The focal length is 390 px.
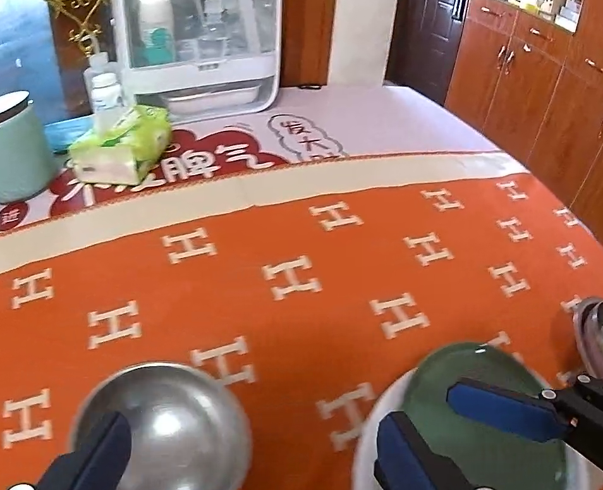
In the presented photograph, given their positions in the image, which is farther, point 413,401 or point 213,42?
point 213,42

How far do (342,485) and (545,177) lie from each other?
2053 mm

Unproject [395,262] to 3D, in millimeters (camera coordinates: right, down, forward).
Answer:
(102, 17, 413)

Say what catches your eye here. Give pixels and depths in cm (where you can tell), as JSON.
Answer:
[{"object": "white organizer box", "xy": [202, 33], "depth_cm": 54.9}, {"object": "green plate", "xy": [493, 437]}, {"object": "steel bowl", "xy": [164, 450], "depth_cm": 21.6}, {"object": "mint canister", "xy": [9, 153], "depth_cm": 39.1}, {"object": "green tissue pack", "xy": [123, 143], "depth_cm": 43.9}]

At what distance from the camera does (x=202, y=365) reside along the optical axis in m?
0.294

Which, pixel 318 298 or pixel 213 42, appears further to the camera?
pixel 213 42

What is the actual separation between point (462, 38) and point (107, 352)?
2.458 meters

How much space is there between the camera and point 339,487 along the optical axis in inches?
9.25

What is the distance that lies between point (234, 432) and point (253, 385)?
77mm

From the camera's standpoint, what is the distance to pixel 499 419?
14.6 cm

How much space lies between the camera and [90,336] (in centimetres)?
29.9

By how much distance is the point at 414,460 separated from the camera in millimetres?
85

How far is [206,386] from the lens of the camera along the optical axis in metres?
0.231

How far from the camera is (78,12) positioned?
1.704 feet

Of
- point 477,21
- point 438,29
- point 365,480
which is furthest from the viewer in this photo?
point 438,29

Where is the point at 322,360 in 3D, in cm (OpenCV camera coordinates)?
(1.9, 9.5, 31.2)

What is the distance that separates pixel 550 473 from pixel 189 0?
735mm

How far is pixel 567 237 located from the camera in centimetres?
52.1
